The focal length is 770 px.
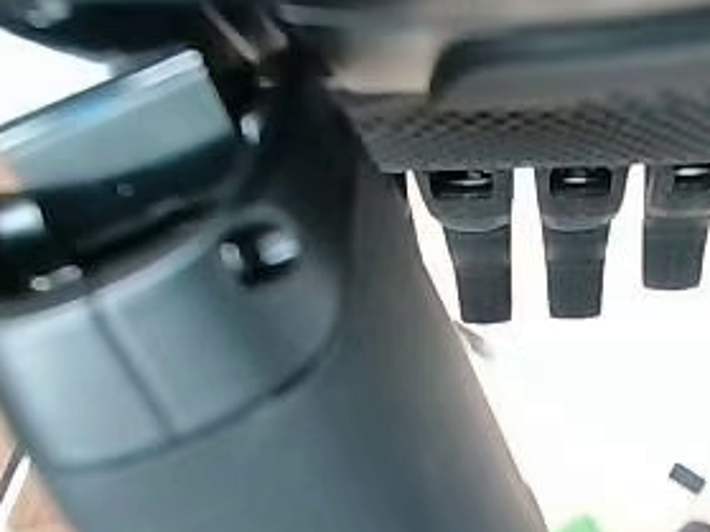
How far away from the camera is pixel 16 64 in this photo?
0.06m

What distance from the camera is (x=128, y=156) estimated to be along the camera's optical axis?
2.40 inches

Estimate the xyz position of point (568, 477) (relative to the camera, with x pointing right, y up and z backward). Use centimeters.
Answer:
(7.8, -7.6, -26.8)

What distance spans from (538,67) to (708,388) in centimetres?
21.5

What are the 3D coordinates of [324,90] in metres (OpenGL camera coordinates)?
(-0.002, 0.014, -0.066)

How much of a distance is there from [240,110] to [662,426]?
23.1cm

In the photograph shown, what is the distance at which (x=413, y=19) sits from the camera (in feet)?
0.20

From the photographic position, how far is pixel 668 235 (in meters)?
0.14

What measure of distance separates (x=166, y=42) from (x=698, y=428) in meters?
0.23

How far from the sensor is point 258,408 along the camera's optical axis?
0.06m

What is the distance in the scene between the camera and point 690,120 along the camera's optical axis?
7.7cm

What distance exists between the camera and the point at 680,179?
0.11 m

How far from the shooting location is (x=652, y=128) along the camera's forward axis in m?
0.08

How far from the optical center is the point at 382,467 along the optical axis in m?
0.06

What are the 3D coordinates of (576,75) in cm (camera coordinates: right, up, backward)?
(1.8, 1.5, -6.4)

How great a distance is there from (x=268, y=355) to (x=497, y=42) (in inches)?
1.15

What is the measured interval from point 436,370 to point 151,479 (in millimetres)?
24
